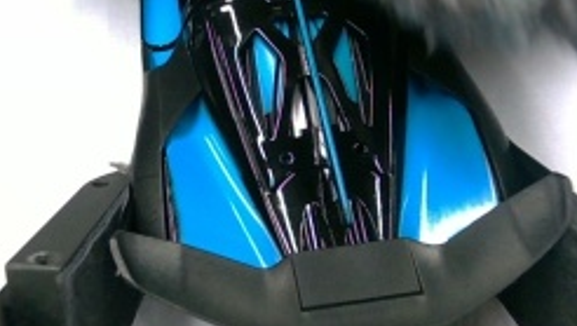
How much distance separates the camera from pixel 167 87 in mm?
85

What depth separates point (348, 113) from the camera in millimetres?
81

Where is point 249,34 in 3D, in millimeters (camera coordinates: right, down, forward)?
(-7, -22, 85)

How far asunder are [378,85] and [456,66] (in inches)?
0.59

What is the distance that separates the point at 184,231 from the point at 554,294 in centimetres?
5.5

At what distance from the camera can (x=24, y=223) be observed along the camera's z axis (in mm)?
107

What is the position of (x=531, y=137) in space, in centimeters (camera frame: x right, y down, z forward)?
(5.7, -0.6, 12.2)

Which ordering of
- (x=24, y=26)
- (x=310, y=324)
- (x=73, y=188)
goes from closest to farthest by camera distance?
(x=310, y=324) < (x=73, y=188) < (x=24, y=26)

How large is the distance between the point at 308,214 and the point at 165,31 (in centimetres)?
4.2

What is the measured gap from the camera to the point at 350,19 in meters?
0.087

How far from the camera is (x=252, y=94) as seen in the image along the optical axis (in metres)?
0.082

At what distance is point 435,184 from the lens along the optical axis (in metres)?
0.078

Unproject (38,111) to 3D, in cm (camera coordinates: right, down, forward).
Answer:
(-6.1, -1.3, 12.2)

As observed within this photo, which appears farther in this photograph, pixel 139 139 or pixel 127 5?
pixel 127 5

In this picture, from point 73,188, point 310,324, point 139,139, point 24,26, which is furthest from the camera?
point 24,26

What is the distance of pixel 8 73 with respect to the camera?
0.127 metres

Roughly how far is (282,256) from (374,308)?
15 mm

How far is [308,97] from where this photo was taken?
81mm

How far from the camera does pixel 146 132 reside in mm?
82

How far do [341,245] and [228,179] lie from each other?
19 mm

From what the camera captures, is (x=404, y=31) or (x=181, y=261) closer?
(x=181, y=261)
